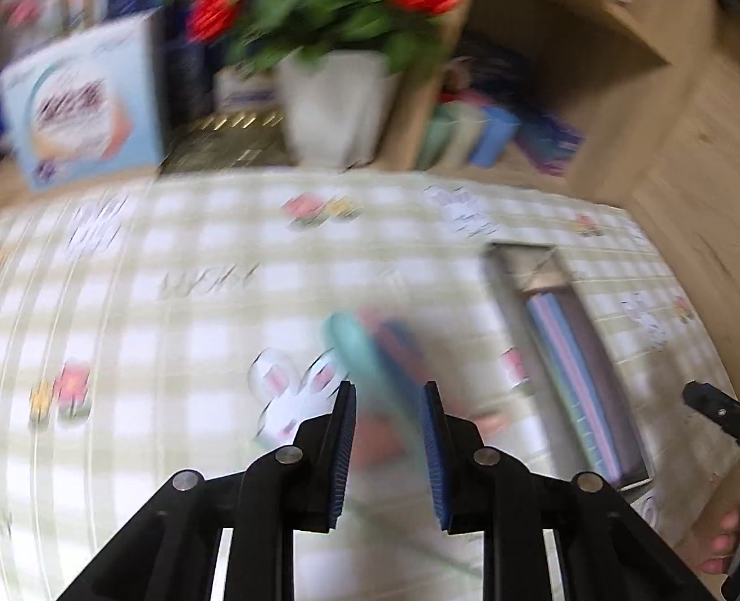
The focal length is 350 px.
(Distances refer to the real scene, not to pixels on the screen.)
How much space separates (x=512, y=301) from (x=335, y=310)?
16.2 centimetres

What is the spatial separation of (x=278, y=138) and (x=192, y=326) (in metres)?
0.369

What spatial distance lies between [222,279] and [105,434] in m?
0.172

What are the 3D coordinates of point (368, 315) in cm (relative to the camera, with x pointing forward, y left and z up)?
(30.1, 0.1, -1.3)

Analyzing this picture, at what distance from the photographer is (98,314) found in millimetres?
245

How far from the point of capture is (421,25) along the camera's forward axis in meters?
0.275

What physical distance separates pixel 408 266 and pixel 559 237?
0.265 metres

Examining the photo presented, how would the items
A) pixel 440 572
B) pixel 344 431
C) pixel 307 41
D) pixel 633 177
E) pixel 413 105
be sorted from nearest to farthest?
pixel 344 431 < pixel 440 572 < pixel 307 41 < pixel 413 105 < pixel 633 177

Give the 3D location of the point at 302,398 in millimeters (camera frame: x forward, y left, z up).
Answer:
(246, 51, -72)

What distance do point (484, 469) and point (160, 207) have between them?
1.329ft

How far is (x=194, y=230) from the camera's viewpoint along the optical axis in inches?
12.74

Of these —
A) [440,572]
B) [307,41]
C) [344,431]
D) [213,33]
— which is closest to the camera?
[344,431]

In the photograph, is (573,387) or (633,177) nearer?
(573,387)

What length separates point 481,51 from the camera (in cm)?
54.0

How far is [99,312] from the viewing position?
0.246 metres

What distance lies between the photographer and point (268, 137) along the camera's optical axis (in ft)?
1.641

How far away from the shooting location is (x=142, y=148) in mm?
391

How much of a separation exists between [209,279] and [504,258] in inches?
11.68

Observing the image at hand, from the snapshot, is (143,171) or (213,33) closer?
(213,33)

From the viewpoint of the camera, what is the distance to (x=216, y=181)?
0.377 m

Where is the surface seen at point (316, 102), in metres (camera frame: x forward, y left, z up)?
(0.359, 0.066, 0.234)

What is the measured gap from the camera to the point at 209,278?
11.52 inches

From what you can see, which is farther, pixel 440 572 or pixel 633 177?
pixel 633 177
